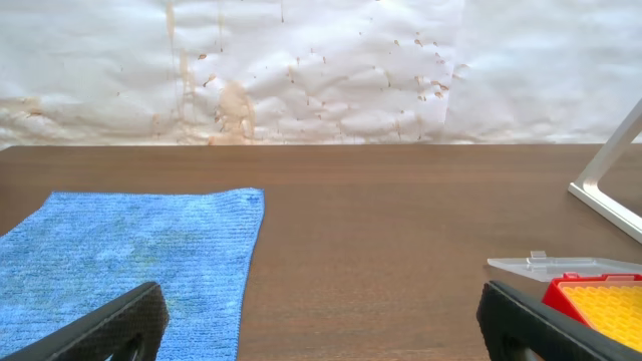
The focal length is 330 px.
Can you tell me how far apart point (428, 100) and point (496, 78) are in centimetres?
12.3

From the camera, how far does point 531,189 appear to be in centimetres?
48.2

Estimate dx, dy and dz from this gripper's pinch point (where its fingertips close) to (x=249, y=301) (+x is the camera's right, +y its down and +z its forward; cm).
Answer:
(-6.1, 7.7, 20.8)

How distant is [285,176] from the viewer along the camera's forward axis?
0.507 m

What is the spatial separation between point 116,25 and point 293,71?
0.288 m

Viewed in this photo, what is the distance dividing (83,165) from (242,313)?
42.2 cm

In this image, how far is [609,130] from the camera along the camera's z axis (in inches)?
24.89

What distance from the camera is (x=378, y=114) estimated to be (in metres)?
0.598

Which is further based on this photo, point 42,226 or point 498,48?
point 498,48

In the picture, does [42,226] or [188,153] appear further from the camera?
[188,153]

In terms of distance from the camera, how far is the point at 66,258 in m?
0.345

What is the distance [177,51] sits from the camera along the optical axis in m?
0.533

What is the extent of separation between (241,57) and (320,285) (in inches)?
15.85

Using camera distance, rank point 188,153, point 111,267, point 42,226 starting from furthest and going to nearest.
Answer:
1. point 188,153
2. point 42,226
3. point 111,267

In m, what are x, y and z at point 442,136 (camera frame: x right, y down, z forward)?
(0.247, -0.086, 0.621)

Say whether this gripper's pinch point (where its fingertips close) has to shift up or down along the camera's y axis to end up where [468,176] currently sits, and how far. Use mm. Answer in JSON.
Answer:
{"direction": "up", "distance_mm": 43}

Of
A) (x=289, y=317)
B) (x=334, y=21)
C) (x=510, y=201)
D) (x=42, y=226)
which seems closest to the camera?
(x=289, y=317)

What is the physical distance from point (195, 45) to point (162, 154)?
19.5 centimetres

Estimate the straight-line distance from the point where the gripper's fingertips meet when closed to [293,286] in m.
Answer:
0.236

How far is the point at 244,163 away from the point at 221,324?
0.311m

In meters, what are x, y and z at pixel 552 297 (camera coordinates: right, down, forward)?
(0.214, 0.104, 0.289)

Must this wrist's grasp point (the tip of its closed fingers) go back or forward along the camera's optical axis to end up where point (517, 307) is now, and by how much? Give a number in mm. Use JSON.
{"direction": "back", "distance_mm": 21}

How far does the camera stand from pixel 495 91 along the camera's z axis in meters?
0.588

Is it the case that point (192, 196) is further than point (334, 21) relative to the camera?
No

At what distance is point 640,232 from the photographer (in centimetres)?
37.6

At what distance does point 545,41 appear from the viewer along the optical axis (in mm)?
553

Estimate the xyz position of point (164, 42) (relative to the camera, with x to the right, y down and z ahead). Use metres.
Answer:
(-0.244, -0.227, 0.526)
